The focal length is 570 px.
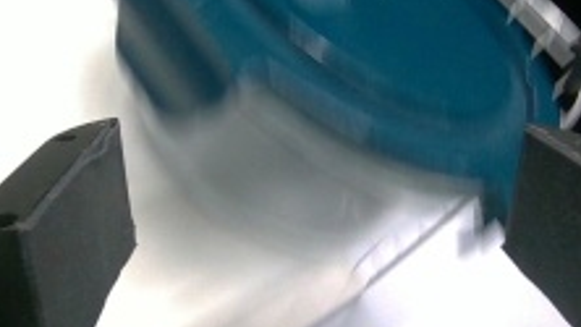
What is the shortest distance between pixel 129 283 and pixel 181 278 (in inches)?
1.47

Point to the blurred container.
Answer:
(344,43)

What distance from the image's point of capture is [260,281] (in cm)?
41.8

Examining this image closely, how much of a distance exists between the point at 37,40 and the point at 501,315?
19.13 inches

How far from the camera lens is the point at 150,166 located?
17.05 inches

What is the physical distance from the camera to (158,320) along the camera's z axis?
14.15 inches

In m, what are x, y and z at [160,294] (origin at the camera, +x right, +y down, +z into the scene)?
(-0.085, 0.086, 0.372)

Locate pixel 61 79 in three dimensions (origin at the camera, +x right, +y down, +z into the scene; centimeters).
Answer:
(-18.0, -6.6, 44.5)

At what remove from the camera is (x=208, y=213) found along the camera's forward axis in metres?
0.432

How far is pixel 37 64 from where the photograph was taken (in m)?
0.444

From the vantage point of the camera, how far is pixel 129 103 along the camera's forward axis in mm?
461

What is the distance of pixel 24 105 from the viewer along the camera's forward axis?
41.1cm

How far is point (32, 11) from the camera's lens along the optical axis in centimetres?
47.6
